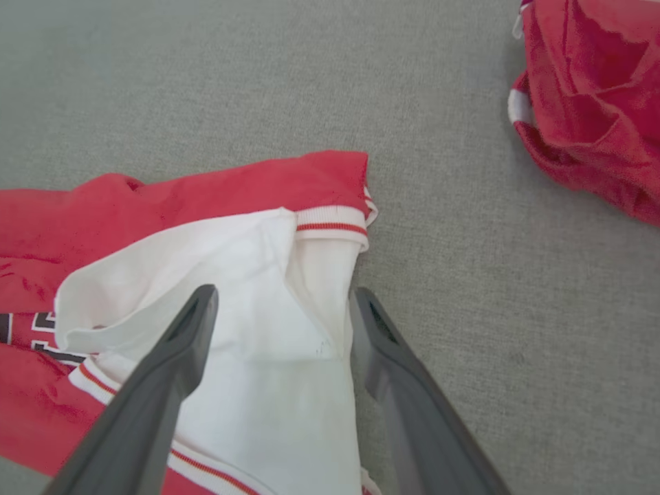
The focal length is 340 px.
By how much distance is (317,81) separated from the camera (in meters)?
0.22

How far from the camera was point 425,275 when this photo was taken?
0.17 m

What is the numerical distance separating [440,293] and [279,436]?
0.10m

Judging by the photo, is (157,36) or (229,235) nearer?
(229,235)

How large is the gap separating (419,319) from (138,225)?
0.15 meters

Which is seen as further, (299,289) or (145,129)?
(145,129)

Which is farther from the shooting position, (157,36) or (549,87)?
(157,36)

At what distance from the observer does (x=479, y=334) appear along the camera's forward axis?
165 millimetres

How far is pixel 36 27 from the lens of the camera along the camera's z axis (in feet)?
0.95

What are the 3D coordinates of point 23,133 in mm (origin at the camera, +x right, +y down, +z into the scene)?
(-241, -90, 233)

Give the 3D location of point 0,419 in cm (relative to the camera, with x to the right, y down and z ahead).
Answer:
(-18.3, 9.6, 16.1)

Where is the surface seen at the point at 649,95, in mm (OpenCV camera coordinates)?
(119, -57, 136)

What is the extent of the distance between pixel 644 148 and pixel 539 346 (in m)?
0.09

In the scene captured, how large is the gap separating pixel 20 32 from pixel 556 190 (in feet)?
1.57

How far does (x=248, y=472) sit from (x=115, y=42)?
331mm

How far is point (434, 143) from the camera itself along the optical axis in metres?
0.20

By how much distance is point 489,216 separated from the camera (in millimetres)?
184

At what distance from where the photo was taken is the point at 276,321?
148mm

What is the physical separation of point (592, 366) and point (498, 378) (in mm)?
41

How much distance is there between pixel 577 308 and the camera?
0.17 meters

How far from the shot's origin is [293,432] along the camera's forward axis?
0.475ft
